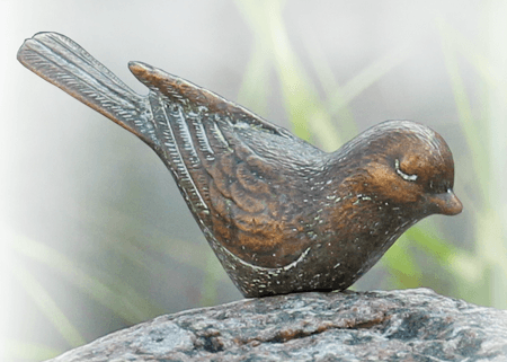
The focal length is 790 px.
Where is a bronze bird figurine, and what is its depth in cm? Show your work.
Pixel: (268, 175)
Endpoints: (18, 56), (457, 212)
Size in the image = sqrt((457 - 18)**2 + (212 - 56)**2) = 466 px
Real size ~ 12.6 cm
Distance from the camera = focal length * real size / size in the image = 790 * 12.6 / 466 = 21.4 cm
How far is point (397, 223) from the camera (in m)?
0.213
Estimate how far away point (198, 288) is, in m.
0.315
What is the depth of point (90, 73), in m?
0.232
